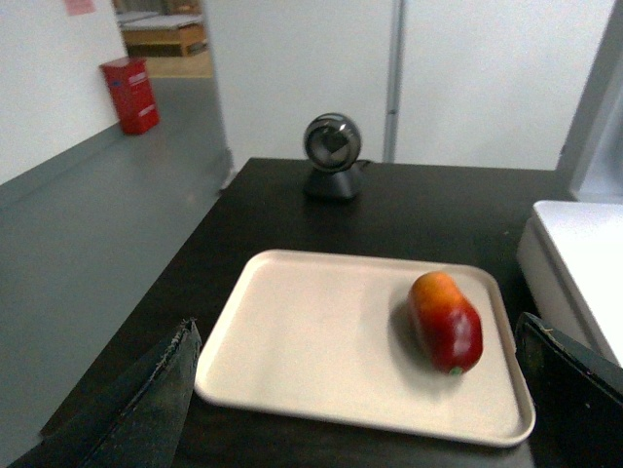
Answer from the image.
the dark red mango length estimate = 10.6 cm
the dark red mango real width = 6.0 cm
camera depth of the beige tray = 41.0 cm
